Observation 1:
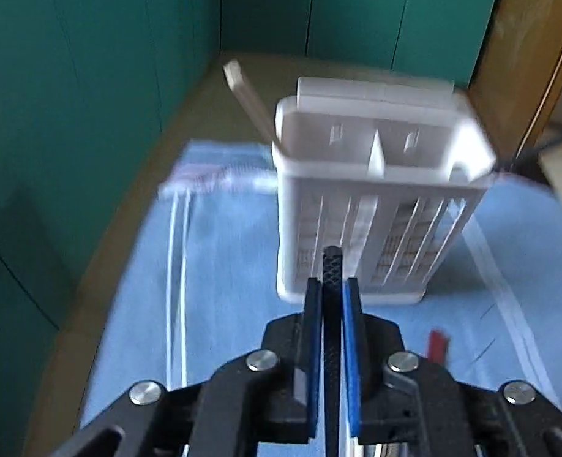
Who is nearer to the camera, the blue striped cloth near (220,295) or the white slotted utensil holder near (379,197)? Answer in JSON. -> {"value": "white slotted utensil holder"}
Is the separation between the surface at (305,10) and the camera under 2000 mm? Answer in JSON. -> {"value": true}
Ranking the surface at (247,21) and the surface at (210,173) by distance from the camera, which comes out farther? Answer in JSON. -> {"value": "surface at (247,21)"}
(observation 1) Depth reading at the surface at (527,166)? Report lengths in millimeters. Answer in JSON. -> {"value_mm": 1339}
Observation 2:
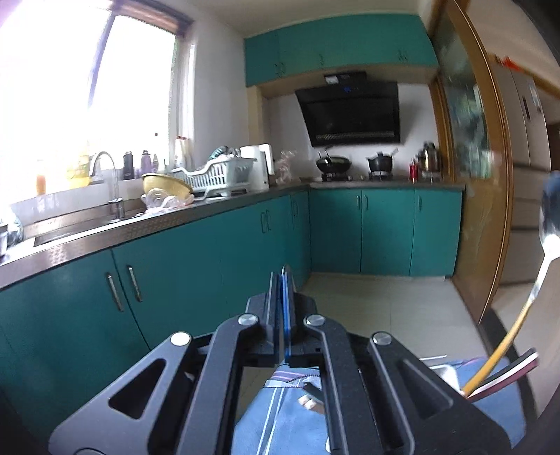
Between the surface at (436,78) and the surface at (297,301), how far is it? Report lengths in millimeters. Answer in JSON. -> {"value_mm": 2352}
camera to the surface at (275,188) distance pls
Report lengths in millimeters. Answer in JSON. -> {"value_mm": 1240}
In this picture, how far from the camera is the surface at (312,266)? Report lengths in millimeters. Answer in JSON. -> {"value_mm": 1863}
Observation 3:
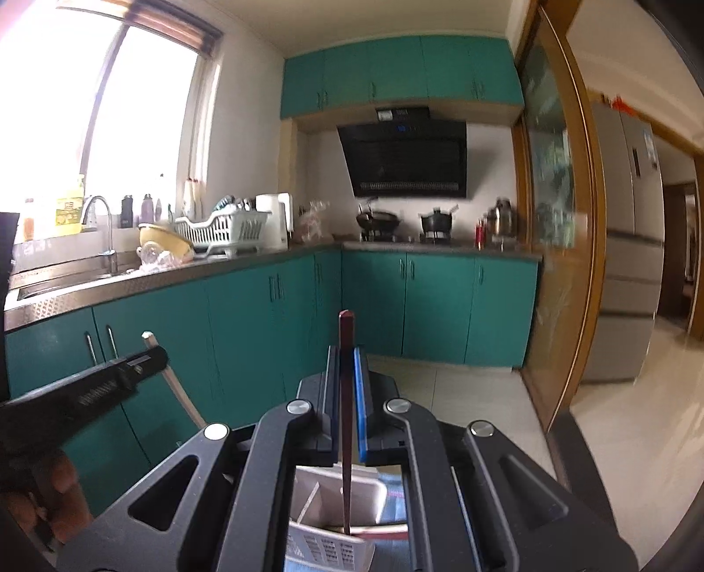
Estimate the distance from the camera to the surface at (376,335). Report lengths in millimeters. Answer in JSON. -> {"value_mm": 1824}
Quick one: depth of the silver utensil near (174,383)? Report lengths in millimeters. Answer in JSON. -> {"value_mm": 167}
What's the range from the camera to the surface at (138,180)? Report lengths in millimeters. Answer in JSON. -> {"value_mm": 963}
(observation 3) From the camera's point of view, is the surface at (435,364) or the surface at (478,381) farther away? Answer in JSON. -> {"value": "surface at (435,364)"}
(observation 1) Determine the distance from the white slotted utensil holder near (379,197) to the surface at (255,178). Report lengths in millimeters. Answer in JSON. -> {"value_mm": 224}
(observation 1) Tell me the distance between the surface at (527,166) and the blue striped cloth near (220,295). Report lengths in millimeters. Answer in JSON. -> {"value_mm": 1515}
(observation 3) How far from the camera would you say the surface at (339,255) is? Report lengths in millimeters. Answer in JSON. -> {"value_mm": 1771}
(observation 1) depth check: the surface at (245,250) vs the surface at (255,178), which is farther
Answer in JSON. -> {"value": "surface at (255,178)"}
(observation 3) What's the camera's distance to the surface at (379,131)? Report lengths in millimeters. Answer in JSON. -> {"value_mm": 1692}
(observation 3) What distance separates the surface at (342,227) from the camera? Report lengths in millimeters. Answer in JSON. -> {"value_mm": 2278}
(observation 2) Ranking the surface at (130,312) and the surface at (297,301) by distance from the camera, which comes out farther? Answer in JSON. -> {"value": "surface at (130,312)"}
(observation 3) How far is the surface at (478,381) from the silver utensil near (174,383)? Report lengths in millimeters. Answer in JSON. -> {"value_mm": 1719}
